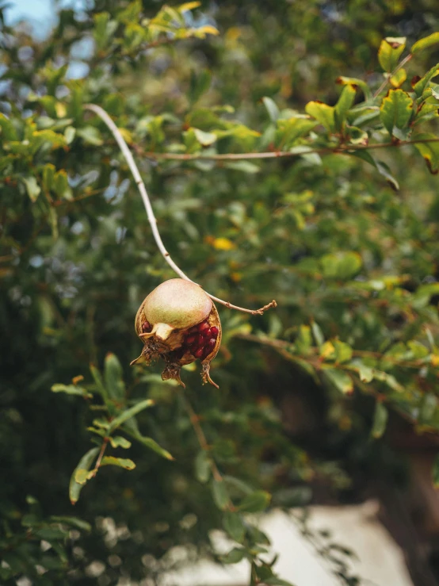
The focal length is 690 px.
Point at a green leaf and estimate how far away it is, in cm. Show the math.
Location: (81, 466)
Edge pixels: (70, 502), (93, 448)
Apparent size = sqrt((93 - 70)^2 + (502 - 448)^2) = 59 px
True size ≈ 5.0 cm
Distance from the camera = focal length * true size / apparent size = 690 * 5.0 / 59 = 58.5 cm
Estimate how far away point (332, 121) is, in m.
0.600
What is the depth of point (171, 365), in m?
0.495
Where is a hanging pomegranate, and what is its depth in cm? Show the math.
Location: (178, 328)
Edge pixels: (169, 280), (184, 385)
Apparent size = sqrt((184 - 169)^2 + (385 - 280)^2) = 106 px
True size ≈ 7.3 cm
Distance from the camera = focal length * true size / apparent size = 690 * 7.3 / 106 = 47.5 cm
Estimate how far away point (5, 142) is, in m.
0.631
